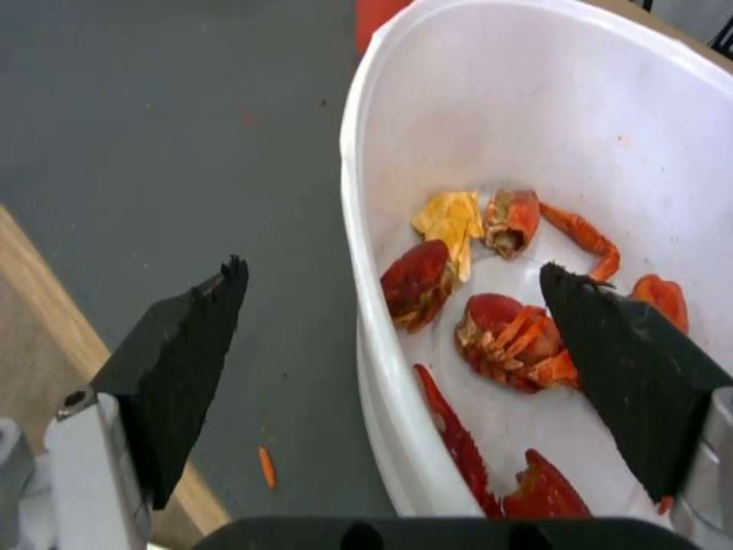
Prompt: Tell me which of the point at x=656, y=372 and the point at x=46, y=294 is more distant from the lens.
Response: the point at x=46, y=294

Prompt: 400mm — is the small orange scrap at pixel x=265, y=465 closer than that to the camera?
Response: yes

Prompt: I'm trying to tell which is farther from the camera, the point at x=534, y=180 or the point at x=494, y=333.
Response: the point at x=534, y=180

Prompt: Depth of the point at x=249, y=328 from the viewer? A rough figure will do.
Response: 195mm

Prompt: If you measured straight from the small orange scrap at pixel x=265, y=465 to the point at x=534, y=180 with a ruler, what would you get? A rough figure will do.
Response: 192mm

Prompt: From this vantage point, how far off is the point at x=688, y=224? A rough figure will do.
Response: 194mm

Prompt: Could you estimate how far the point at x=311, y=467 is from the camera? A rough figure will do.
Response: 172mm

